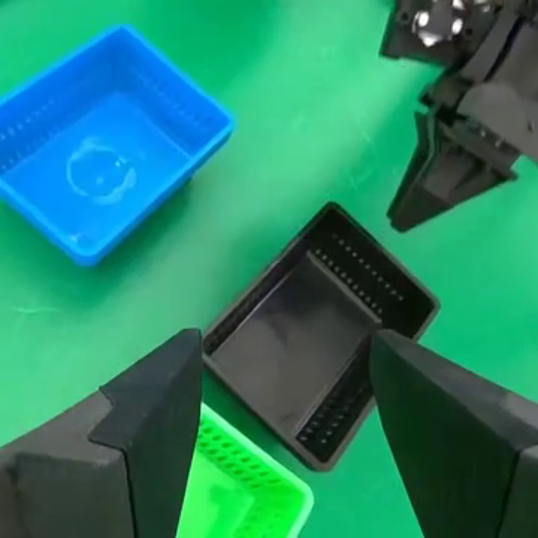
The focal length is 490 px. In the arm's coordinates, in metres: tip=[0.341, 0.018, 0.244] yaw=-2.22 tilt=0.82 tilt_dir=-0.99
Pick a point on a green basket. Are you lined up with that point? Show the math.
Green basket: at (247, 495)
Going straight down, the gripper lands at: (138, 439)
Gap right in the image ≈ 0.071 m
Gap up in the image ≈ -0.034 m
Image right, in the arm's axes = (cos(yaw), sin(yaw)) = (cos(-2.22), sin(-2.22)) = (-0.605, -0.797)
Image up, in the arm's axes = (-sin(yaw), cos(yaw)) = (0.797, -0.605)
Move = gap right · image right + gap up · image up = 0.071 · (-0.605, -0.797) + (-0.034) · (0.797, -0.605) = (-0.070, -0.036) m
New position = tip + move = (0.341, 0.018) + (-0.070, -0.036) = (0.271, -0.018) m
Length of the move = √((-0.070)² + (-0.036)²) = 0.079 m
Lined up (within 0.02 m)? 0.079 ≥ 0.02, so no
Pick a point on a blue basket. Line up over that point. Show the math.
Blue basket: at (94, 141)
Going straight down, the gripper lands at: (138, 439)
Gap right in the image ≈ -0.054 m
Gap up in the image ≈ 0.216 m
Image right, in the arm's axes = (cos(yaw), sin(yaw)) = (cos(-2.22), sin(-2.22)) = (-0.605, -0.797)
Image up, in the arm's axes = (-sin(yaw), cos(yaw)) = (0.797, -0.605)
Move = gap right · image right + gap up · image up = -0.054 · (-0.605, -0.797) + 0.216 · (0.797, -0.605) = (0.205, -0.088) m
New position = tip + move = (0.341, 0.018) + (0.205, -0.088) = (0.546, -0.070) m
Length of the move = √(0.205² + (-0.088)²) = 0.223 m
Lined up before the move (within 0.02 m)? 0.223 ≥ 0.02, so no
